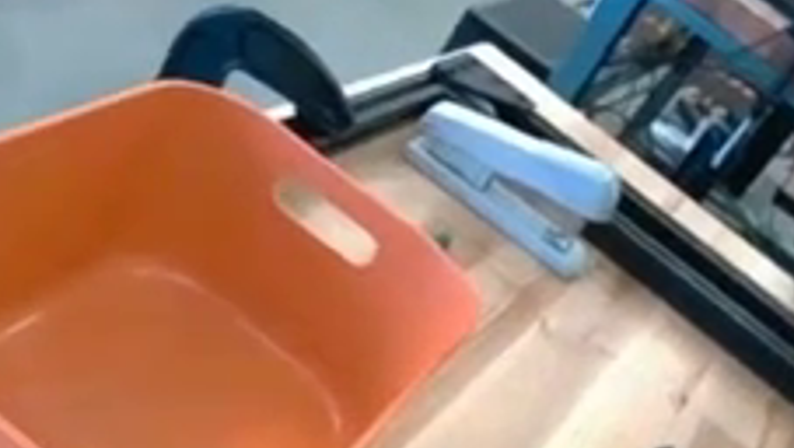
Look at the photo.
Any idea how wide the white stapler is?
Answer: 53mm
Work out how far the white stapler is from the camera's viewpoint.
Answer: 643mm
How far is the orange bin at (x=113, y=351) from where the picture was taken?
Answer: 415mm
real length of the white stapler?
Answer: 109mm
